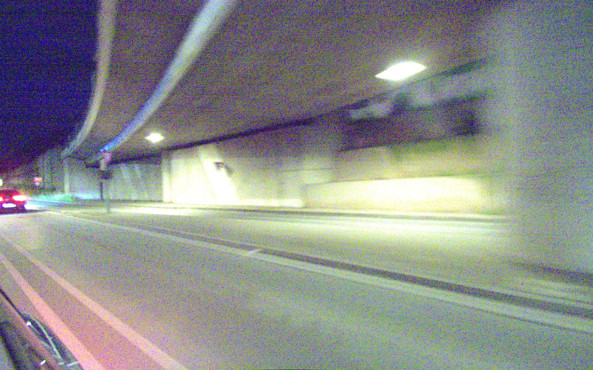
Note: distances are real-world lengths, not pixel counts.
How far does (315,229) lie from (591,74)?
21.0 feet

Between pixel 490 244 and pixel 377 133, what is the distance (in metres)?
12.1

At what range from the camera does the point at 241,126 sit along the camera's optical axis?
18.9 metres

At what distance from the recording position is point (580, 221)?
436cm

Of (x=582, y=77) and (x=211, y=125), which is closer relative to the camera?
(x=582, y=77)

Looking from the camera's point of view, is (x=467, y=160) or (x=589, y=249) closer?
(x=589, y=249)

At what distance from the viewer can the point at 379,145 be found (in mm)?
16290

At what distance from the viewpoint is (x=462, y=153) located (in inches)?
531

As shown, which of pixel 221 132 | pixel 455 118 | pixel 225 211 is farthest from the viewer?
pixel 221 132

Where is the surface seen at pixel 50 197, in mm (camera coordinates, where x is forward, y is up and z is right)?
(40676, -1721, -31906)

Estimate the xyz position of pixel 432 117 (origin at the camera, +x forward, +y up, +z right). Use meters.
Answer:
(15.35, 3.20, 7.02)

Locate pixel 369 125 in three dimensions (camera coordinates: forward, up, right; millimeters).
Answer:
(17650, 3241, 4467)

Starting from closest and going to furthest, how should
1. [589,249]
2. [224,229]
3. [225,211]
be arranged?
[589,249]
[224,229]
[225,211]

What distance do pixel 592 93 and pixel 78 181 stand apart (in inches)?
1870

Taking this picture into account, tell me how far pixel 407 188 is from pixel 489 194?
315 centimetres

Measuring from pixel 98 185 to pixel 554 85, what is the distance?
47.1 meters

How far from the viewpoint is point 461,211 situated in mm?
12476

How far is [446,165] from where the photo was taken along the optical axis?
13.9 m

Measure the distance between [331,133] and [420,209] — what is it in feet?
22.5

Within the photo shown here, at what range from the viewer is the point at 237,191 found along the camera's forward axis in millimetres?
21438

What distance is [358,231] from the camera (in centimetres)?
824

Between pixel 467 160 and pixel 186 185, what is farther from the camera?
pixel 186 185

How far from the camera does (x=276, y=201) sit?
19214 mm
